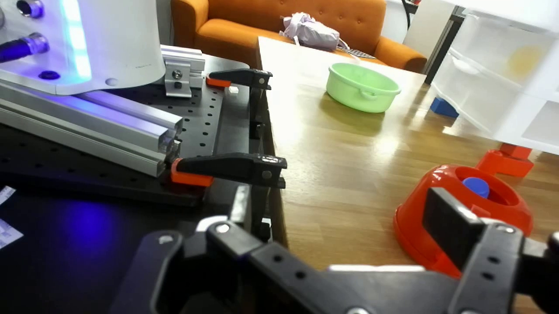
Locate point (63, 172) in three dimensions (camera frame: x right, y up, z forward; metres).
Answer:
(-0.181, -0.012, 0.270)

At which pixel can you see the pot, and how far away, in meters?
(412, 213), 0.315 meters

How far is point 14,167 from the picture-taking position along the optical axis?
262 mm

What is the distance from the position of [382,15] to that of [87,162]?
131.54 inches

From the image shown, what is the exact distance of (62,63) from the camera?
290 millimetres

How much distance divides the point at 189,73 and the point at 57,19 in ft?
0.63

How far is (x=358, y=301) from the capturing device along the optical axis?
0.07 m

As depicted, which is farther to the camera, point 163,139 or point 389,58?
point 389,58

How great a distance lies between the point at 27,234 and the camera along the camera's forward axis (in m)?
0.23

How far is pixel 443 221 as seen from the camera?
0.14 metres

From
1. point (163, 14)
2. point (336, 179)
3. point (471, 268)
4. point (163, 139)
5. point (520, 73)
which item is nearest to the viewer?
point (471, 268)

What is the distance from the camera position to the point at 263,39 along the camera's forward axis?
0.94 meters

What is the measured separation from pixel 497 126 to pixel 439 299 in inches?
21.57

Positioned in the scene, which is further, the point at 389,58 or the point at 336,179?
the point at 389,58

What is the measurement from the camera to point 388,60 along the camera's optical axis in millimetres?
2926

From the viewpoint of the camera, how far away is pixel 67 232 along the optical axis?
24.1 centimetres

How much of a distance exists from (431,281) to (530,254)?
48mm

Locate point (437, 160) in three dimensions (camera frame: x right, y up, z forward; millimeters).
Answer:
(261, -3, 529)
